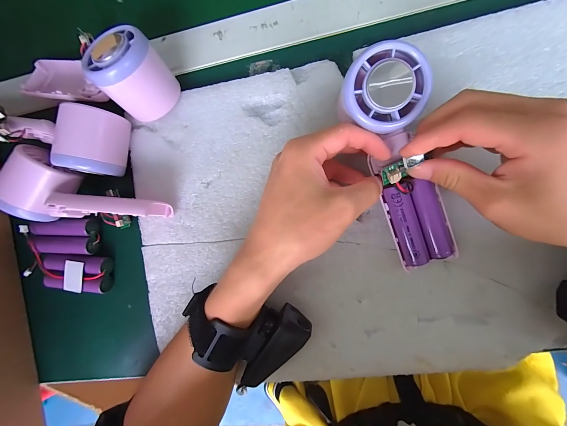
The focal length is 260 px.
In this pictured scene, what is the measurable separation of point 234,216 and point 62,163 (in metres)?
0.154

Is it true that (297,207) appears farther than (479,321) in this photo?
No

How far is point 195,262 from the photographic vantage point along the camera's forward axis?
0.815ft

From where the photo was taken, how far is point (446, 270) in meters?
0.221

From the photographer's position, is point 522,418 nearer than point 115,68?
No

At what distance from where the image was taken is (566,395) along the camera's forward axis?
0.849 metres

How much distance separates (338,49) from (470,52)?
4.17 inches

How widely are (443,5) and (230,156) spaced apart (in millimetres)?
226

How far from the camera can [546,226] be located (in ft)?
0.499

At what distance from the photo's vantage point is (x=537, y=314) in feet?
0.690

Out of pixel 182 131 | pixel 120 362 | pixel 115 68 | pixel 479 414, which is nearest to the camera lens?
pixel 115 68

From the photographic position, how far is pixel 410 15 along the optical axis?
0.757 feet

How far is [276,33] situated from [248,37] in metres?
0.027

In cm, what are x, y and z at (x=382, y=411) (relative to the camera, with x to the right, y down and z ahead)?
(11.7, 23.5, 30.9)

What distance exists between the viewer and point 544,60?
0.671ft

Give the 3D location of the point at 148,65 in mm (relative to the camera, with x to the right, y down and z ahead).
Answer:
(-111, -121, 214)

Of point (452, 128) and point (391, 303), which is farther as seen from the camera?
point (391, 303)

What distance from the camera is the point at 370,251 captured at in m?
0.229

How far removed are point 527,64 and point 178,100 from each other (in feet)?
0.960

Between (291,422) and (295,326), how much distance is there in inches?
11.24

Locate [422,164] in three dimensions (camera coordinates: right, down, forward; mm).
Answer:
(96, -34, 182)

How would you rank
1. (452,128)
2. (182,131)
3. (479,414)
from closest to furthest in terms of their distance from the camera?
1. (452,128)
2. (182,131)
3. (479,414)

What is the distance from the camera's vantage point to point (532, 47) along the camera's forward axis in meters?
0.205
